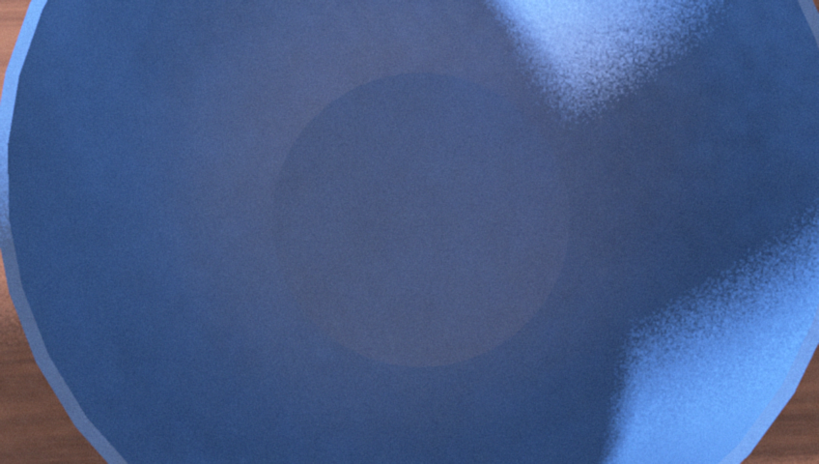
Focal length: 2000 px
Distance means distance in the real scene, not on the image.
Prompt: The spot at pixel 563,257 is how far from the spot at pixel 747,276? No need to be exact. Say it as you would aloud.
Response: Five centimetres.

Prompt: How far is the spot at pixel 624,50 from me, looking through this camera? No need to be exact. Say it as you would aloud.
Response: Forty-nine centimetres.

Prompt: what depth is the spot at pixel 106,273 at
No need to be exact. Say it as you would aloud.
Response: Forty-seven centimetres.

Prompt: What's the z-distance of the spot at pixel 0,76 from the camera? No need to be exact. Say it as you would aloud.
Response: Fifty-one centimetres.

